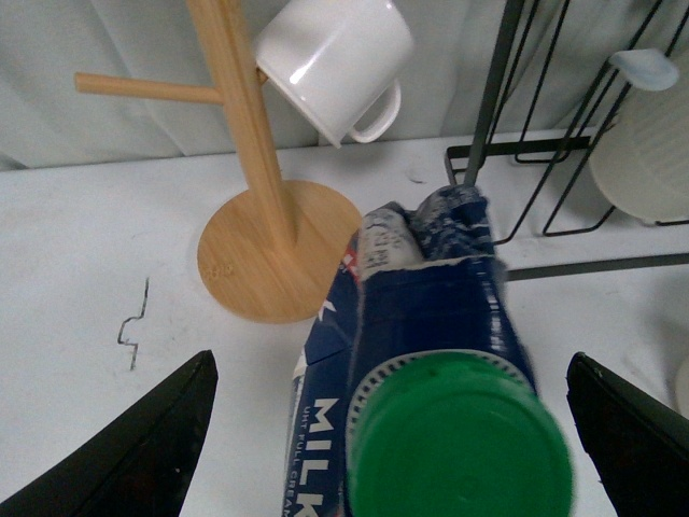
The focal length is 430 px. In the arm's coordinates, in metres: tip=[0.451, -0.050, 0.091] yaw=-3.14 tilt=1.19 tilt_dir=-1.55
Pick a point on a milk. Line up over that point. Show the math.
Milk: pixel (430, 365)
Spot straight below the gripper: (382, 355)
Gap right in the picture ~ 0.004 m
Gap up in the picture ~ -0.022 m
Picture right, in the arm's axes = (cos(yaw), sin(yaw)) = (cos(-3.14), sin(-3.14)) = (-1.000, -0.002)
Picture up, in the arm's axes = (-sin(yaw), cos(yaw)) = (0.002, -1.000)
Move = gap right * picture right + gap up * picture up = 0.004 * (-1.000, -0.002) + (-0.022) * (0.002, -1.000) = (-0.004, 0.022) m
Target = tip + move = (0.451, -0.050) + (-0.004, 0.022) = (0.447, -0.028) m
Length of the move = sqrt((-0.004)**2 + 0.022**2) = 0.022 m
Lined up before moving (within 0.02 m)? 0.022 >= 0.02, so no
